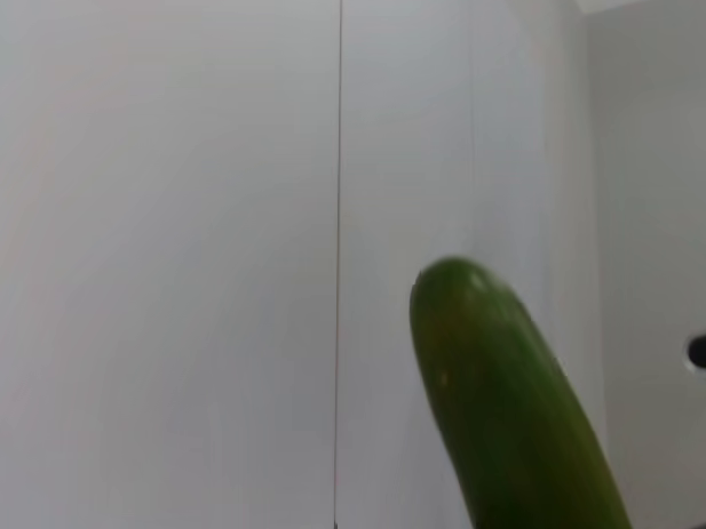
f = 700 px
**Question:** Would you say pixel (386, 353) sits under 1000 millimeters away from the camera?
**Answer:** Yes

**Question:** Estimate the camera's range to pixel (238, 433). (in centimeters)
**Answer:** 53.7

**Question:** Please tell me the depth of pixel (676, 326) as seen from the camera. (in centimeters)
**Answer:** 154.4

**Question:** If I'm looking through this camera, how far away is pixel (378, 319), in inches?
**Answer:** 29.0

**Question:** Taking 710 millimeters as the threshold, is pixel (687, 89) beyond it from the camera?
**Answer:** Yes

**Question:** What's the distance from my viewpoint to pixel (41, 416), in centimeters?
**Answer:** 39.7

